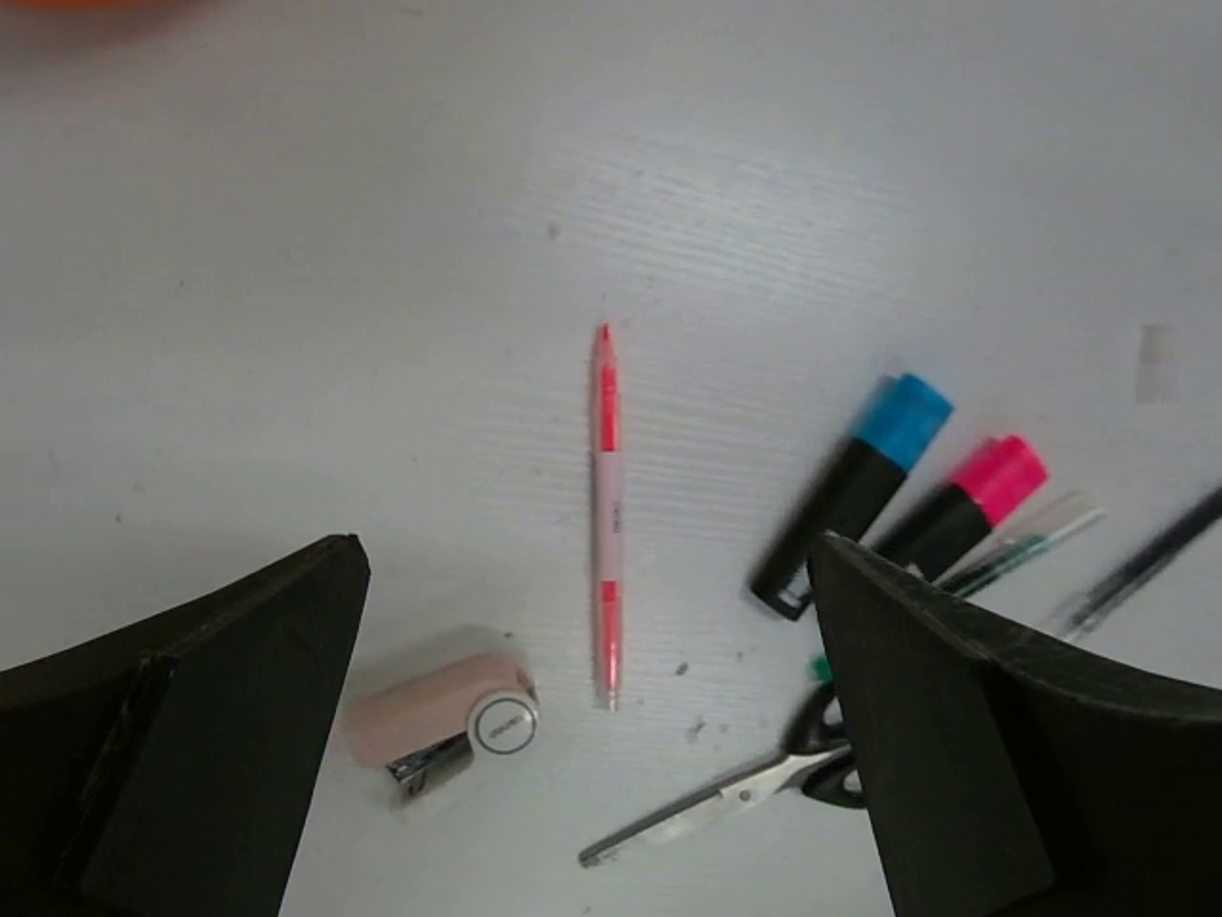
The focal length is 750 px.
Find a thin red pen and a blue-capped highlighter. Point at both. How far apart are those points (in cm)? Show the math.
Thin red pen: at (608, 463), depth ≈ 27.4 cm
Blue-capped highlighter: at (902, 425), depth ≈ 28.4 cm
Offset in the image plane ≈ 11.3 cm
Depth offset = 28.4 - 27.4 = 1.0 cm
Total distance = sqrt(offset in the image plane^2 + depth offset^2) = sqrt(11.3^2 + 1.0^2) = 11.3 cm
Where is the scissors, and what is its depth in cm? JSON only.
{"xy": [816, 763], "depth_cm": 31.2}
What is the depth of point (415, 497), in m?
0.265
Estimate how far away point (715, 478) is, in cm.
28.7
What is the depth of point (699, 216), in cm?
27.0
